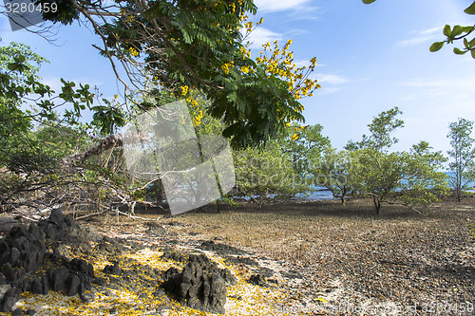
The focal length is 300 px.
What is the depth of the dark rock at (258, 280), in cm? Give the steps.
Endpoints: (247, 280), (267, 284)
Physical span ≈ 31.0 cm
Span in pixels = sqrt((267 - 247)^2 + (284 - 280)^2) = 20 px
Depth = focal length * physical span / span in pixels = 300 * 31.0 / 20 = 465.0 cm
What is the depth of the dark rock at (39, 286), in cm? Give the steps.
Endpoints: (30, 286), (49, 286)
Physical span ≈ 20.5 cm
Span in pixels = 49 - 30 = 19 px
Depth = focal length * physical span / span in pixels = 300 * 20.5 / 19 = 323.7 cm
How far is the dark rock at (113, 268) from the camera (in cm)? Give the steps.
Endpoints: (103, 269), (122, 272)
Physical span ≈ 24.9 cm
Span in pixels = sqrt((122 - 103)^2 + (272 - 269)^2) = 19 px
Depth = focal length * physical span / span in pixels = 300 * 24.9 / 19 = 393.2 cm
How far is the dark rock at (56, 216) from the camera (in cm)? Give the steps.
Endpoints: (49, 215), (64, 221)
Physical span ≈ 26.1 cm
Span in pixels = sqrt((64 - 49)^2 + (221 - 215)^2) = 16 px
Depth = focal length * physical span / span in pixels = 300 * 26.1 / 16 = 489.4 cm
